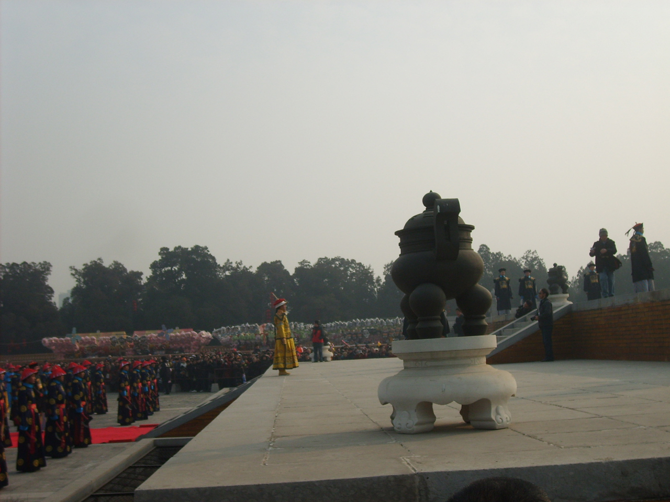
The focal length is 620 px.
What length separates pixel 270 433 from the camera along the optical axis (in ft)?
15.7

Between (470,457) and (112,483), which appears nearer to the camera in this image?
(470,457)

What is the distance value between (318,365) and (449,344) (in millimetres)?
15952

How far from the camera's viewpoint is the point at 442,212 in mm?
4469

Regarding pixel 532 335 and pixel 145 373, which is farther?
pixel 145 373

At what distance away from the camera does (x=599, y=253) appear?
15.0 metres

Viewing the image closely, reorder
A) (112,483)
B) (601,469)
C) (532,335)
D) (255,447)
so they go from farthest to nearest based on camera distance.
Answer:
1. (532,335)
2. (112,483)
3. (255,447)
4. (601,469)

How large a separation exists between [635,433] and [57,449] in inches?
626

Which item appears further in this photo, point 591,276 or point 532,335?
point 591,276

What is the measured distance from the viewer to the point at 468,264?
4.61 m

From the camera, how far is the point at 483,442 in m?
3.78

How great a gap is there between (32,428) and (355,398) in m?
10.3

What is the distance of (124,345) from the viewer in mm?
55219

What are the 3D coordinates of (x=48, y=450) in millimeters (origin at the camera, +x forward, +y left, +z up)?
(16359, 7551, -5261)

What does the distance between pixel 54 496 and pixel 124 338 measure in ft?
176

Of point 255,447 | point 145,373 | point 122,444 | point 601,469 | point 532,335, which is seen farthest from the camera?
point 145,373

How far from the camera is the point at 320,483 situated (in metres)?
2.88

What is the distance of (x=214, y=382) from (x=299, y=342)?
1574cm

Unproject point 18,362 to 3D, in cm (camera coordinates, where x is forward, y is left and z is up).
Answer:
(5409, 2761, -969)

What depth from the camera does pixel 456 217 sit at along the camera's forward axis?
4.47m

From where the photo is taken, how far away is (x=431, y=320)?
15.0 ft

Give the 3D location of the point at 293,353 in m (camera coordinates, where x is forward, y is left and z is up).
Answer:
(14.80, 0.99, -2.44)

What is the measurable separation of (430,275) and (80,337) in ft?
195
